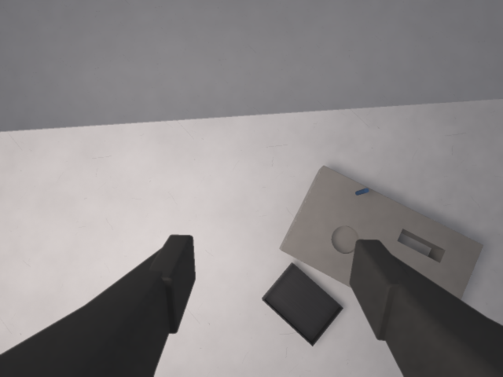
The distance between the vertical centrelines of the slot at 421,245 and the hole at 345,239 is 8.7 cm.
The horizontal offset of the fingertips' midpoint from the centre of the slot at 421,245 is 18.2 cm.
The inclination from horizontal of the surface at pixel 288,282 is 0 degrees.
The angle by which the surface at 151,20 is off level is 0 degrees.
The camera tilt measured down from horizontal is 82 degrees.
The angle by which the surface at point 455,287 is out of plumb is 90 degrees.
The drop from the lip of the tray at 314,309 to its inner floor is 0.8 cm.
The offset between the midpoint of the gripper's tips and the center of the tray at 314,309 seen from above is 9.3 cm.
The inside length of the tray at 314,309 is 7.5 cm.
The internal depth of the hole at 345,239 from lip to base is 0.8 cm.
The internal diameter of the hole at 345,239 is 3.2 cm.
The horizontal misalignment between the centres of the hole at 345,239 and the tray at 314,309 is 9.1 cm.
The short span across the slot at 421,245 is 1.6 cm.
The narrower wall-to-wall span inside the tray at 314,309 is 5.4 cm.
